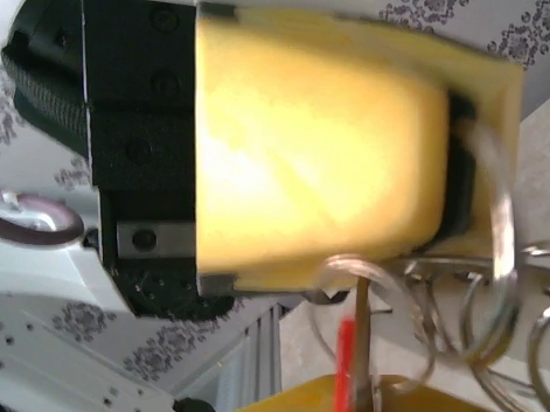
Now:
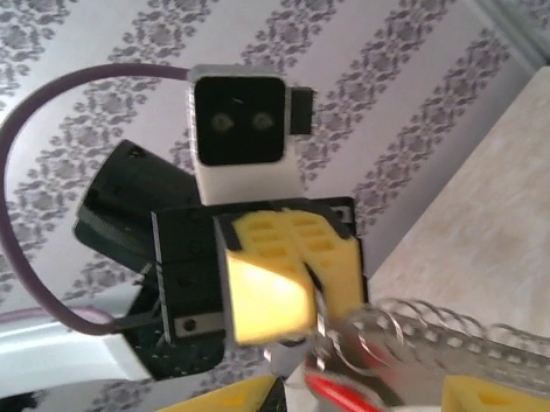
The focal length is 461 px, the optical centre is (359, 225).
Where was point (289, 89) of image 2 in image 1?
moved
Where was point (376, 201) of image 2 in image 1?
hidden
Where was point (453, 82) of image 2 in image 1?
[546, 10]
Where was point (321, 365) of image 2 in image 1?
moved
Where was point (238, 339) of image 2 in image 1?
moved
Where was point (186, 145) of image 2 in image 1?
hidden
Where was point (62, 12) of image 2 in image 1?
out of view
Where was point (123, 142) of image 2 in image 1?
moved
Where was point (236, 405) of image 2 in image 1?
on the gripper
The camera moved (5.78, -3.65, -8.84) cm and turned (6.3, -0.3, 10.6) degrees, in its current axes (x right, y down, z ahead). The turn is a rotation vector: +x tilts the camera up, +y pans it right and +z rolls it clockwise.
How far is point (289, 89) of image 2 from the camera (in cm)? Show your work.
In image 1: it moved, so can't triangulate
Estimated depth ≈ 21.1 cm
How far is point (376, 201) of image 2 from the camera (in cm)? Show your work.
In image 1: hidden, so can't triangulate
Estimated depth ≈ 79.6 cm
